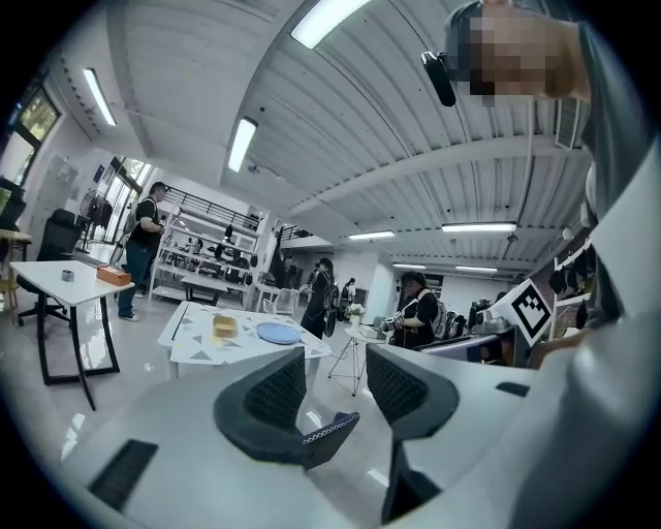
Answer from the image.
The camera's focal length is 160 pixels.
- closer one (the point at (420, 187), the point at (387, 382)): The point at (387, 382)
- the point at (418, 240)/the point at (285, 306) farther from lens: The point at (418, 240)
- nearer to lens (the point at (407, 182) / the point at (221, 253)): The point at (407, 182)
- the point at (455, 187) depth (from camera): 1.77 metres
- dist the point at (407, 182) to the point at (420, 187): 0.23 metres
